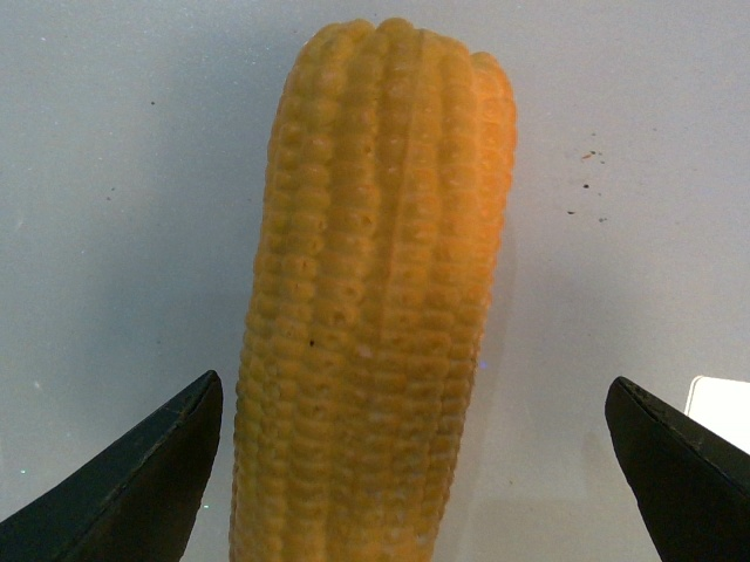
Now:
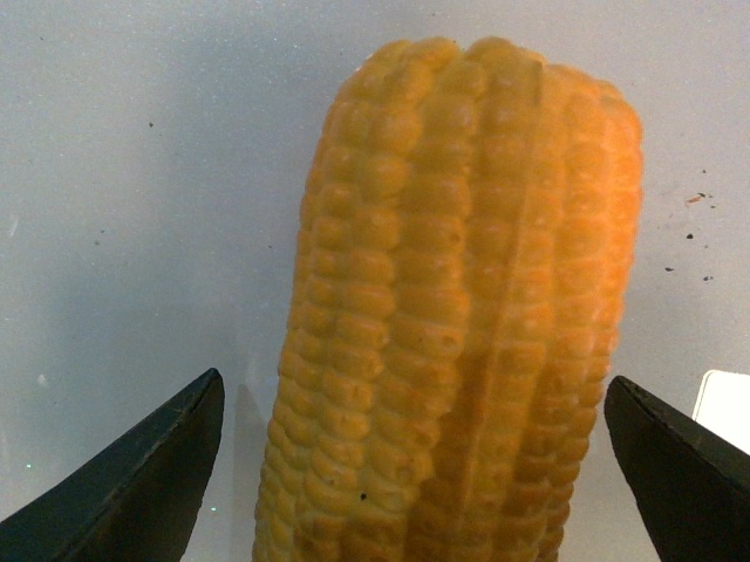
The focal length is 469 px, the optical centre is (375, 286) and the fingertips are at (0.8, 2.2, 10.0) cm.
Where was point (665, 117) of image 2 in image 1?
[557, 92]
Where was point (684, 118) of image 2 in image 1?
[573, 91]
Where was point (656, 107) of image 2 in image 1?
[549, 84]
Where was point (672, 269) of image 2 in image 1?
[574, 213]
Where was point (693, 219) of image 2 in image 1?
[587, 172]
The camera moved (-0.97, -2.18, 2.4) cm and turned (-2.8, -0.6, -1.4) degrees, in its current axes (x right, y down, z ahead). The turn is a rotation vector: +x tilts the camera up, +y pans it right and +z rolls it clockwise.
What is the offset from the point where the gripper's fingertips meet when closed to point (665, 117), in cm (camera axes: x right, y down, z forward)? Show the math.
In image 1: (557, 92)
Lens distortion: small
Without the rotation = (557, 92) rotated by (2.8, 0.6, 1.4) degrees = (572, 68)
Disparity in x = 572 - 665 = -93 px
Pixels from centre = 572 - 375 = 197 px
Depth = (focal length × move right - pixels from centre × move ahead) / disparity = (469 × (-0.97) - 197 × 2.4) / (-93) = (-454.93 - 472.8) / (-93) = -927.73 / (-93) = 10.0 cm
Right of the camera ≈ 6.3 cm
Down from the camera ≈ -3.7 cm
From the fingertips = (right, down, depth) - fingertips = (6.3, -3.7, 10.0) - (0.8, 2.2, 10.0) = (5.5, -5.9, 0.0) cm
Would the fingertips close on that exact spot? no
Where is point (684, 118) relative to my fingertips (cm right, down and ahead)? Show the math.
In image 1: (573, 91)
Lens distortion: small
Without the rotation = (573, 91) rotated by (2.8, 0.6, 1.4) degrees = (588, 68)
Disparity in x = 588 - 684 = -96 px
Pixels from centre = 588 - 375 = 213 px
Depth = (focal length × move right - pixels from centre × move ahead) / disparity = (469 × (-0.97) - 213 × 2.4) / (-96) = (-454.93 - 511.2) / (-96) = -966.13 / (-96) = 10.1 cm
Right of the camera ≈ 6.8 cm
Down from the camera ≈ -3.7 cm
From the fingertips = (right, down, depth) - fingertips = (6.8, -3.7, 10.1) - (0.8, 2.2, 10.0) = (6.0, -5.9, 0.1) cm
Would the fingertips close on that exact spot? no
